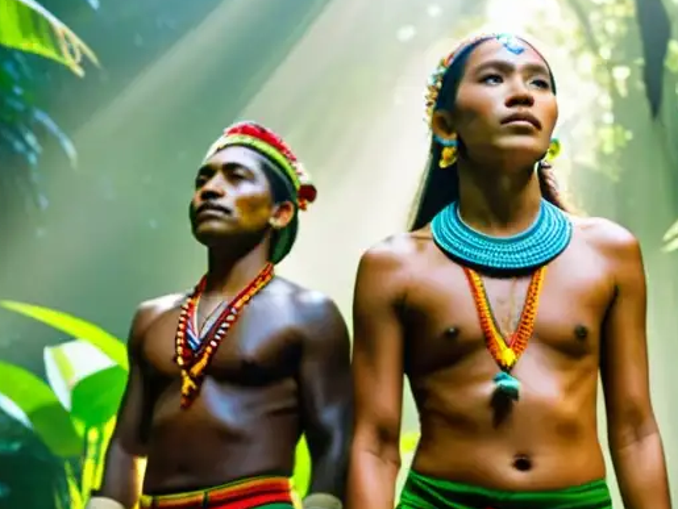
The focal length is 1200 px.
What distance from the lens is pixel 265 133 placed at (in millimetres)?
3461

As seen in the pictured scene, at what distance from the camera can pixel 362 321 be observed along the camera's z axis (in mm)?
2625

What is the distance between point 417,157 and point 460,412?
56.1 feet

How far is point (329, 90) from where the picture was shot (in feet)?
58.5

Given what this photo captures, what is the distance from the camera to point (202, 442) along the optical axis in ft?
9.92

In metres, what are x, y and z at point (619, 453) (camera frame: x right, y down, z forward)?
(0.60, 0.43, 2.55)

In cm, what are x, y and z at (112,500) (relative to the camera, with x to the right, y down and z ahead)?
(-59, 64, 316)

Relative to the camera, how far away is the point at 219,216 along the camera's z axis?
3.26 m

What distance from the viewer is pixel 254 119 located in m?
17.7

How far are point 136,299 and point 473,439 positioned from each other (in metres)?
14.3

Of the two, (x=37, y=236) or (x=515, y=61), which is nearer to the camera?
(x=515, y=61)

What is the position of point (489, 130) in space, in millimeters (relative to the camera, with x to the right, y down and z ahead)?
(331, -273, 2620)

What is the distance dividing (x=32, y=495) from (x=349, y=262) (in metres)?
7.85

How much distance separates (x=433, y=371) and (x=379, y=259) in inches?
11.0

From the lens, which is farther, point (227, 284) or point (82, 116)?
point (82, 116)

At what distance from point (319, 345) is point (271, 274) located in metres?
0.29

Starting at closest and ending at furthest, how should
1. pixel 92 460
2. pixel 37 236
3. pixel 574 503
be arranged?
1. pixel 574 503
2. pixel 92 460
3. pixel 37 236

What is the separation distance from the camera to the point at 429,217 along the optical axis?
2.92 meters

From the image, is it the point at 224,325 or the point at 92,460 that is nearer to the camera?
the point at 224,325

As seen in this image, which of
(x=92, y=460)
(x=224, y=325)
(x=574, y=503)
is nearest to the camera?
(x=574, y=503)

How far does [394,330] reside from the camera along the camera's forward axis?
102 inches

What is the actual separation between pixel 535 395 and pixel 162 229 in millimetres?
14448

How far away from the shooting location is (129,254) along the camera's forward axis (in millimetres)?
16316
